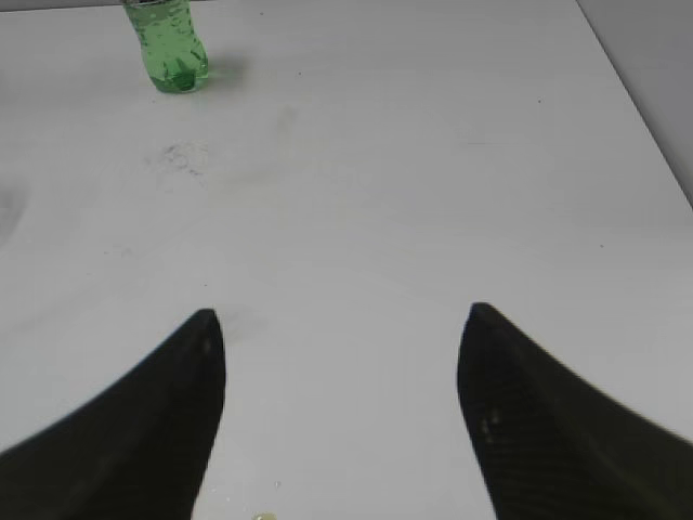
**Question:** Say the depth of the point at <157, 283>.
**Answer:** 39.8 centimeters.

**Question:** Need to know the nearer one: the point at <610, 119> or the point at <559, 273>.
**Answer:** The point at <559, 273>.

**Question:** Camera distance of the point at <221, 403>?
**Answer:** 11.9 centimeters.

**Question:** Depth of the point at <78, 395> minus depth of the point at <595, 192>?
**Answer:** -9.4 centimeters.

